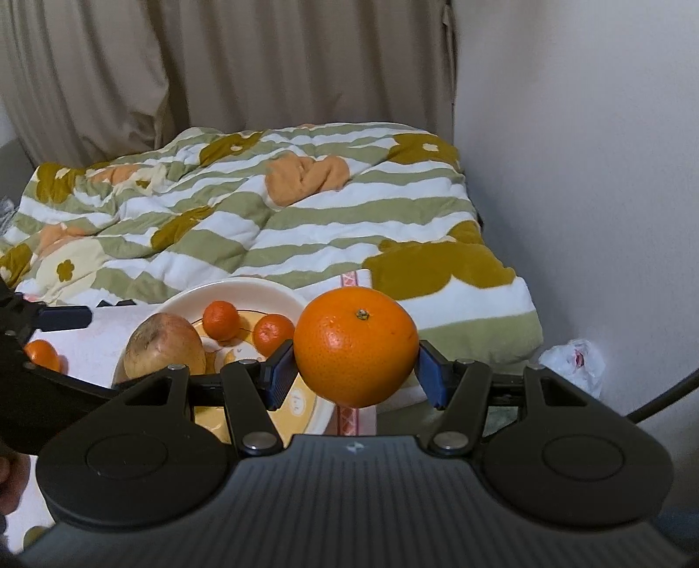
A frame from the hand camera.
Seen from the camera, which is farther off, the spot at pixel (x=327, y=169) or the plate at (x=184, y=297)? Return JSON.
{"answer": "spot at pixel (x=327, y=169)"}
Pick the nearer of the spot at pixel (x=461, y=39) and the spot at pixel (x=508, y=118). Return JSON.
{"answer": "spot at pixel (x=508, y=118)"}
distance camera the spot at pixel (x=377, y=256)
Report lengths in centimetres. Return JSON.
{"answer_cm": 52.6}
